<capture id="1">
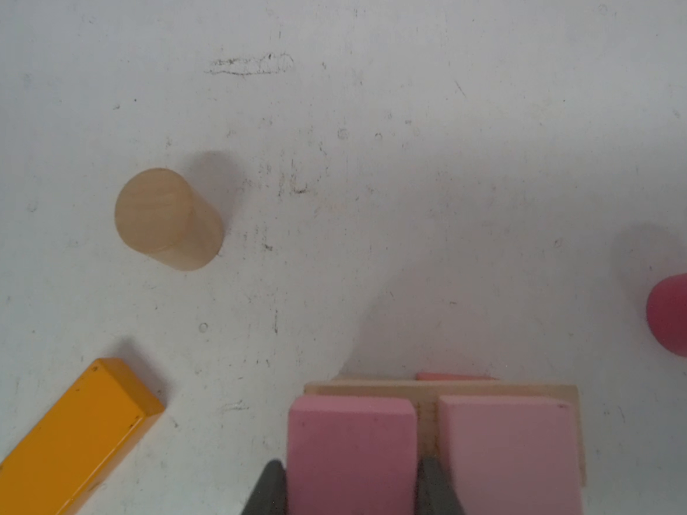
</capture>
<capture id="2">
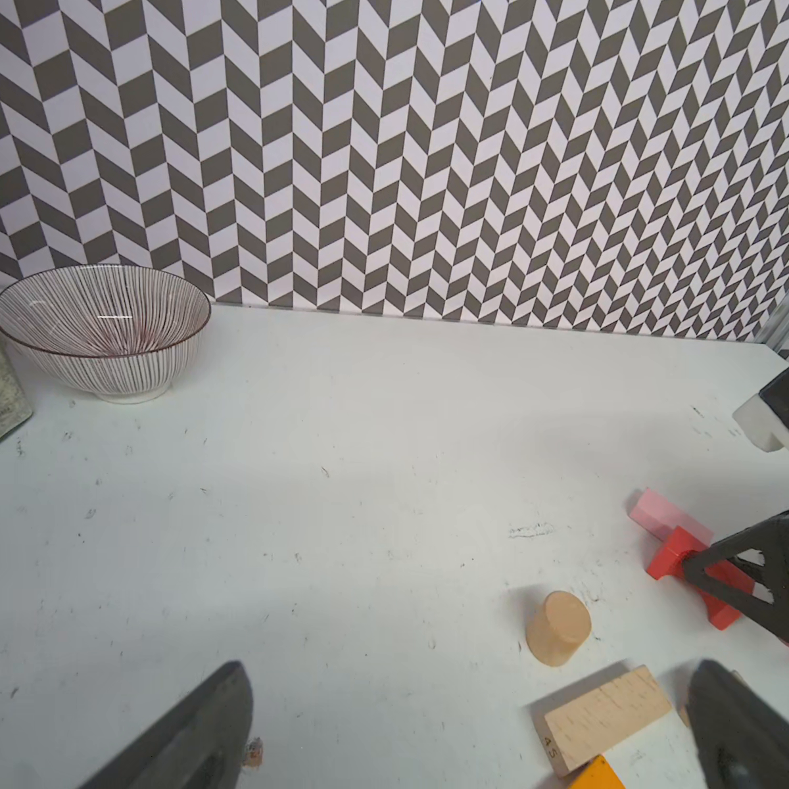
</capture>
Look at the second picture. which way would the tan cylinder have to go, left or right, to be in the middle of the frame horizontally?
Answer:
left
